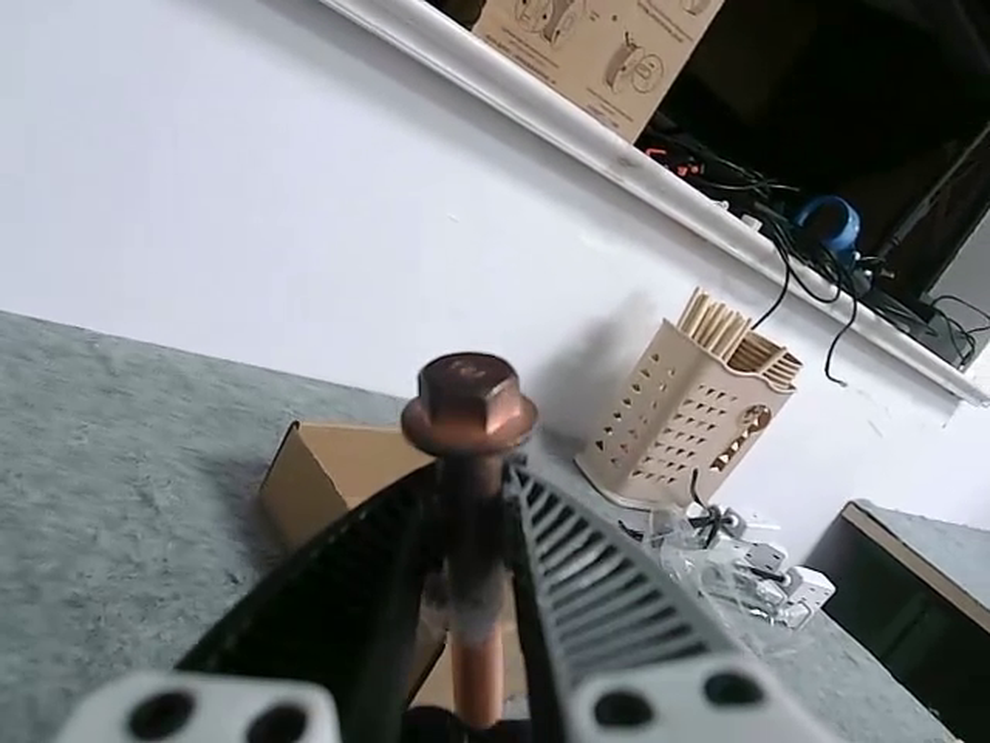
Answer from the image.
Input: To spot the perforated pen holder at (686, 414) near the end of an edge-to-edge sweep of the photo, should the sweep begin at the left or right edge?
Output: left
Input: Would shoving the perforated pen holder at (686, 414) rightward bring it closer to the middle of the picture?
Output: no
